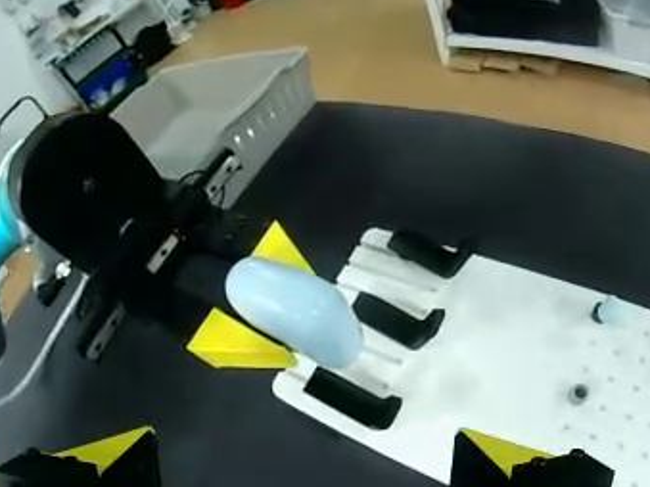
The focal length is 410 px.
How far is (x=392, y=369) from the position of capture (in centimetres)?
26.2

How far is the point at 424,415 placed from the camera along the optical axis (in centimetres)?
23.4

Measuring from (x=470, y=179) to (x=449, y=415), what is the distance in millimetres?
214

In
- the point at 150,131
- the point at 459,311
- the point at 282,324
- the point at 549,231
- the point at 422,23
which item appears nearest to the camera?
the point at 282,324

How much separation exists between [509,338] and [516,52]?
197.0cm

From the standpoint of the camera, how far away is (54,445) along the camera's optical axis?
12.61 inches

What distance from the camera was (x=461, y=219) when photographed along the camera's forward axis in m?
0.327

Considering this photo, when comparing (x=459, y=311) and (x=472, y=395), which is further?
(x=459, y=311)

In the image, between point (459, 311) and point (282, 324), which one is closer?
point (282, 324)

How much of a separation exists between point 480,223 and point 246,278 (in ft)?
0.778

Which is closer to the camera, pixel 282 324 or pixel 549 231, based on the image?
pixel 282 324

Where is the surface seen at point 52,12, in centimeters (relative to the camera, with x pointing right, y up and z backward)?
(-259.5, 237.2, -282.4)

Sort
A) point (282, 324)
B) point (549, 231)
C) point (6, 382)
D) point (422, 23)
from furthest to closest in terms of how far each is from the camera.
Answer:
point (422, 23) → point (6, 382) → point (549, 231) → point (282, 324)

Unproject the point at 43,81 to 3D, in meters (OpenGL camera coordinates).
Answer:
(-2.692, 1.680, -3.027)

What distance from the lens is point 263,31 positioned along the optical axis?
309.8cm

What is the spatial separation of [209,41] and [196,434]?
4.034m

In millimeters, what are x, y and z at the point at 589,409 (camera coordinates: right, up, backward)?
(165, -97, -196)

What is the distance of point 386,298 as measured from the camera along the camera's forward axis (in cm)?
29.7

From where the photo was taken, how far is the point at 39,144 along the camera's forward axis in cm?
14.6

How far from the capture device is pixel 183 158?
0.572 meters

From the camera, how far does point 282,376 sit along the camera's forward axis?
28.5 cm

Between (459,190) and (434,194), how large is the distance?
2.3cm

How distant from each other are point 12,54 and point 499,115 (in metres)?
3.999
